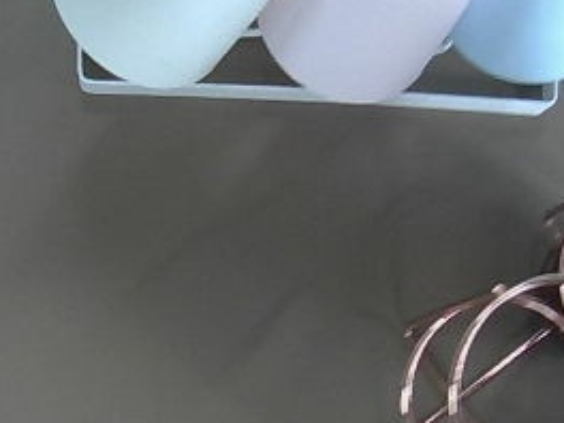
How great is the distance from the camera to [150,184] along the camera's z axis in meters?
0.442

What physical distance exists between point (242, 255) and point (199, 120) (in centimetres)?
6.3

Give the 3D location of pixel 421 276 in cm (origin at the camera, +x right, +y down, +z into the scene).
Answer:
(6.3, 2.9, 44.9)

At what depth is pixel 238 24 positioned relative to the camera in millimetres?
340

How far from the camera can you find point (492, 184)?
18.20 inches

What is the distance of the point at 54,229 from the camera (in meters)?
0.433

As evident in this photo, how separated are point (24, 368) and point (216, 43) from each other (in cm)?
16.7

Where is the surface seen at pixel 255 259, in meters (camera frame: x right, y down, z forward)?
(-0.012, 0.021, 0.441)

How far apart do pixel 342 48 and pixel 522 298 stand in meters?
0.163

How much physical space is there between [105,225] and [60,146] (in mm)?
40

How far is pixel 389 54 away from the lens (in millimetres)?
348

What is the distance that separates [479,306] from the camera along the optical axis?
1.477ft

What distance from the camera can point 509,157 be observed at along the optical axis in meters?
0.466

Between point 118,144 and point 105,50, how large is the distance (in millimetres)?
97

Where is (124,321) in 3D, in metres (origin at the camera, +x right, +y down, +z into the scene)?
(-0.068, 0.048, 0.428)

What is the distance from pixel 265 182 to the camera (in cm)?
44.9

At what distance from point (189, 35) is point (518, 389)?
0.221 metres

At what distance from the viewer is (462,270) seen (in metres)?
0.452
